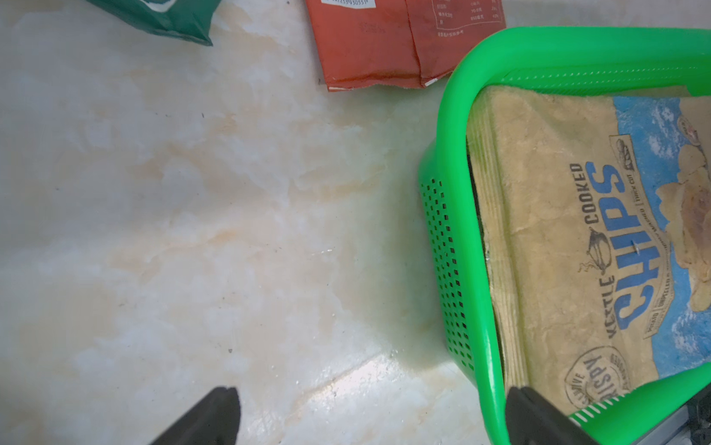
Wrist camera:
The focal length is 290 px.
The spot at pixel (680,267) to the spot at pixel (206,170), how far in cm? Approx. 35.4 centimetres
The spot at pixel (517,378) to the spot at pixel (41,56), how far in cm? Approx. 32.8 centimetres
The spot at pixel (577,398) to the spot at pixel (370,247), how far in cm? Approx. 16.1 centimetres
depth of the spot at pixel (370,247)
[cm] Approx. 23.2 centimetres
What is the distance between the camera and the spot at pixel (680,267) in cm? Approx. 21.2 centimetres
am i right that the spot at pixel (447,56) is further from camera than the spot at pixel (41,56)
Reply YES or NO. YES
Along the viewing direction, how far away is the spot at pixel (517,378) in cm? Approx. 17.2 centimetres
How far is the spot at pixel (206,170) from where the picture was taken in cm? Approx. 19.5 centimetres
